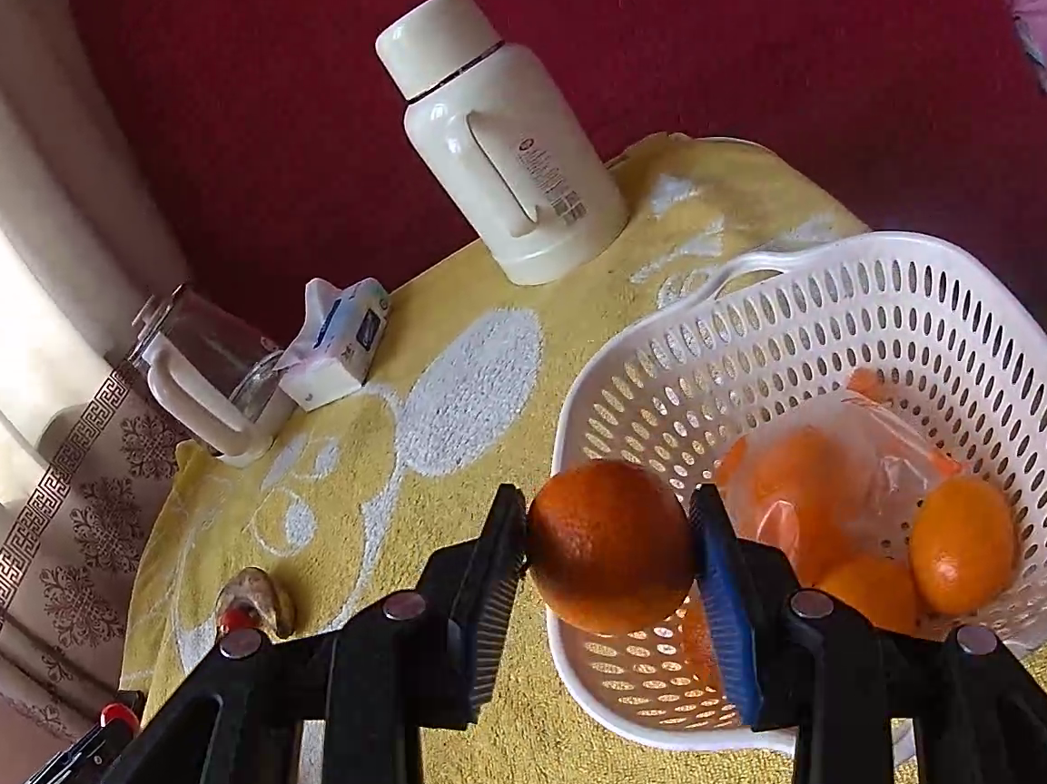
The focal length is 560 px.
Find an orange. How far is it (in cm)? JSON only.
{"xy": [610, 546], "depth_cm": 10.0}
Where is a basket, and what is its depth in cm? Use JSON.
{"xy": [913, 309], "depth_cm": 19.7}
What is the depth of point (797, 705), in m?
0.065
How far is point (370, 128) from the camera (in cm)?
89.5
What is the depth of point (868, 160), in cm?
85.1
